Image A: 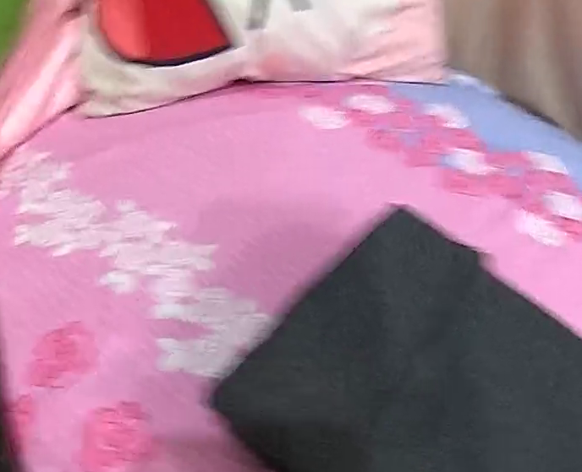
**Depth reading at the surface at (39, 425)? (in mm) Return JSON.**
{"value_mm": 204}

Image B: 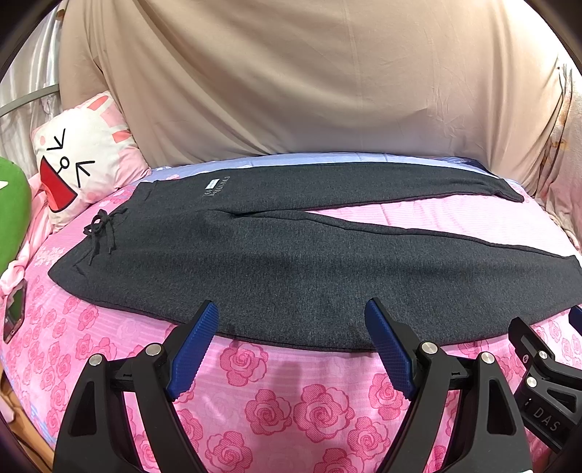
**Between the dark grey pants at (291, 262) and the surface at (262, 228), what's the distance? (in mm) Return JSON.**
{"value_mm": 64}

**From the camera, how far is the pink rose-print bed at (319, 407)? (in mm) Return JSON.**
{"value_mm": 115}

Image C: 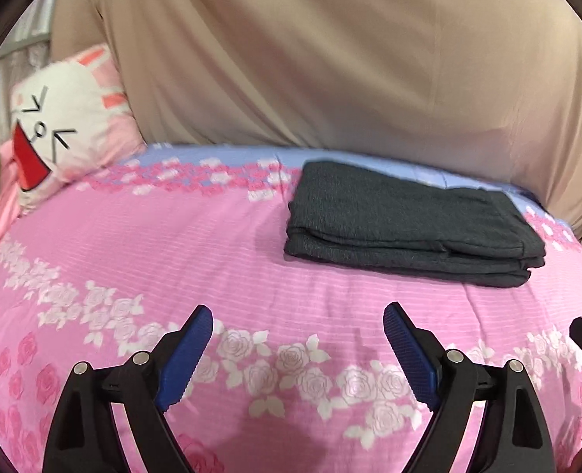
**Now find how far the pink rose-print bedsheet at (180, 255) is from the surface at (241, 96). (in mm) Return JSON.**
{"value_mm": 314}

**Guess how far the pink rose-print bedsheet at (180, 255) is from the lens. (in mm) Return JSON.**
{"value_mm": 215}

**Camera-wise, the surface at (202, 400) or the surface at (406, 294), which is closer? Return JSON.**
{"value": "surface at (202, 400)"}

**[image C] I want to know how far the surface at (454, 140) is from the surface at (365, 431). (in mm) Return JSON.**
{"value_mm": 445}

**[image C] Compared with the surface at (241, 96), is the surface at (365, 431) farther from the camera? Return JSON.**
{"value": false}

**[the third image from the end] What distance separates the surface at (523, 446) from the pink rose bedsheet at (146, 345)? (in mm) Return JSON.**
{"value_mm": 179}

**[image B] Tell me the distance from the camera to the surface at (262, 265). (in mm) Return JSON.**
{"value_mm": 202}

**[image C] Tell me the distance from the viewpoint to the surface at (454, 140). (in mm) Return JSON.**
{"value_mm": 335}

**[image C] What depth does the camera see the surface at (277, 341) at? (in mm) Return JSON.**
{"value_mm": 154}

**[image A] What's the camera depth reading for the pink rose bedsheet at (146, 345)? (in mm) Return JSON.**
{"value_mm": 242}

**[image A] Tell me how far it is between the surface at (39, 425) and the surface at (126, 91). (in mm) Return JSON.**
{"value_mm": 293}

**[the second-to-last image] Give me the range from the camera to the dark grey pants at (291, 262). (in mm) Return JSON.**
{"value_mm": 202}

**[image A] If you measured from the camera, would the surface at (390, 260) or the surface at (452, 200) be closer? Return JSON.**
{"value": "surface at (390, 260)"}

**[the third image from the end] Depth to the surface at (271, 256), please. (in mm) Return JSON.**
{"value_mm": 297}

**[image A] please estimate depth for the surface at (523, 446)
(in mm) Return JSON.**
{"value_mm": 190}

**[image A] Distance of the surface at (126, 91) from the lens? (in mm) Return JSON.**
{"value_mm": 413}

